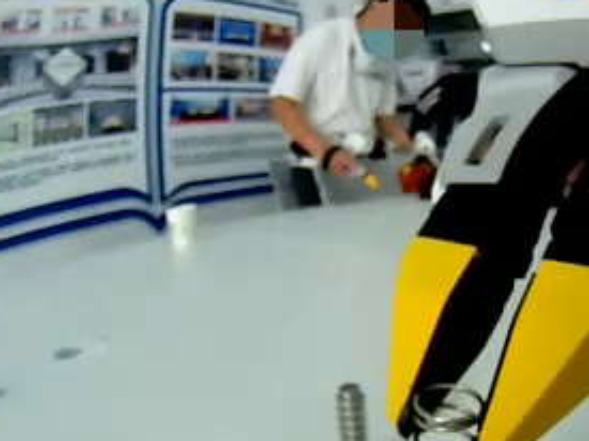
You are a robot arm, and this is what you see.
Between the loaded pin at pixel (352,431) and the surface at (375,255), the greater distance from the camera belongs to the surface at (375,255).
Looking at the surface at (433,105) and the surface at (61,365), the one further back is the surface at (433,105).
Along the optical axis, the surface at (219,75) is offset behind the surface at (307,365) by 2150mm.
The range from the camera to the surface at (88,266) is 892mm.
